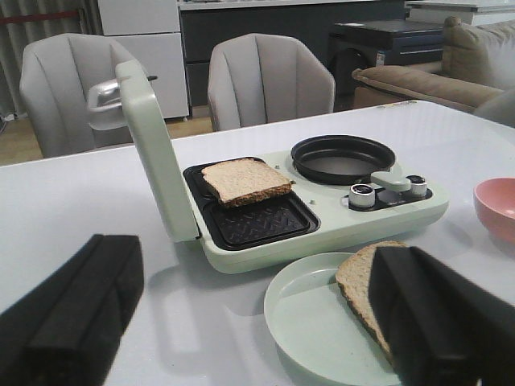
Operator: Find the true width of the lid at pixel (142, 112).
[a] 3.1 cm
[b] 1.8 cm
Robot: [a]
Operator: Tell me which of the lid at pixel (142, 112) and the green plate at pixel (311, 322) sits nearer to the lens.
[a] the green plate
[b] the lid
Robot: [b]
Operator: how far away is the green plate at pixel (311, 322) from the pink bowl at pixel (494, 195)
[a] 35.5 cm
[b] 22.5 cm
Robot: [a]
